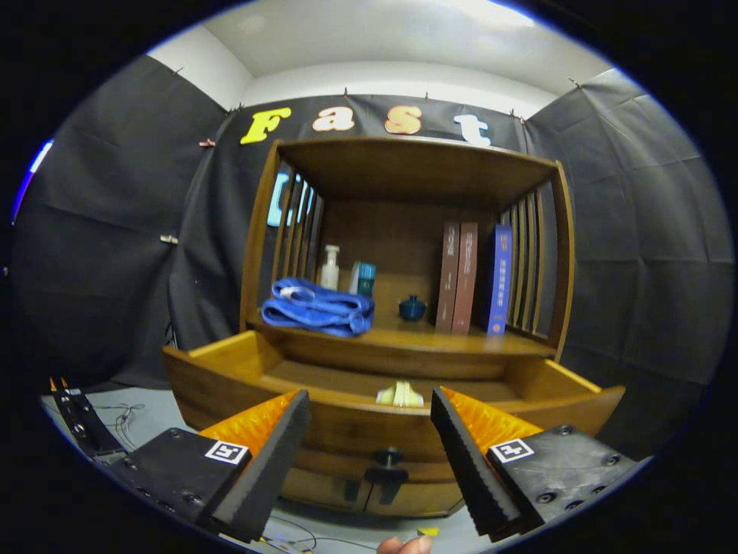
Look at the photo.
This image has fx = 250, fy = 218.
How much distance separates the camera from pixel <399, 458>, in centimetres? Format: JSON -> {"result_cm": 16.8}
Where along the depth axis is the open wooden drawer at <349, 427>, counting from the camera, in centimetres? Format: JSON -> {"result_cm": 17.5}
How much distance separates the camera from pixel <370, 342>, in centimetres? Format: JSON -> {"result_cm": 36.0}
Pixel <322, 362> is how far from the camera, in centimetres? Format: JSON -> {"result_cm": 48.5}
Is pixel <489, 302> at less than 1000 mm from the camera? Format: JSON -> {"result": true}
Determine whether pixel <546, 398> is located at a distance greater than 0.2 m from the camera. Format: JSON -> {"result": true}
